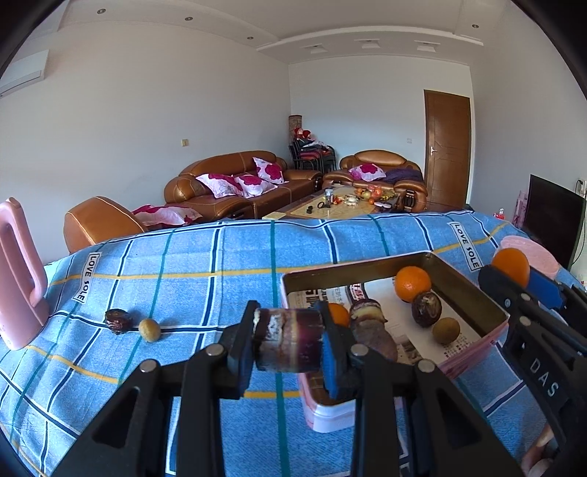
**Is the spot at pixel (141, 359) or is the spot at pixel (402, 304) the farther one from the camera? Reply in plain English.**
The spot at pixel (402, 304) sits farther back.

**distance camera the spot at pixel (212, 81)
Measure in mm. Reply in plain English.**
About 2260 mm.

**Quick one: depth of the spot at pixel (301, 240) (mm)? Reply in plain English.**
The camera is 295 mm from the spot at pixel (301, 240).

**Depth estimate for the spot at pixel (225, 152), please. Measure in mm. Reply in plain English.**
2821 mm from the camera.

**depth of the spot at pixel (459, 204)
Measure in mm. Reply in plain English.**
Estimated at 3171 mm.

**From the camera's point of view, is the spot at pixel (211, 381) more than 100 mm away?**
no

**Find the distance between the spot at pixel (211, 381) and the spot at pixel (402, 304). Measure in mm. Reply in plain English.**
They're about 232 mm apart.

**Estimate the true distance between the spot at pixel (459, 204) and the spot at pixel (225, 152). Measure in mm. Reply in plain English.**
Just about 4071 mm.

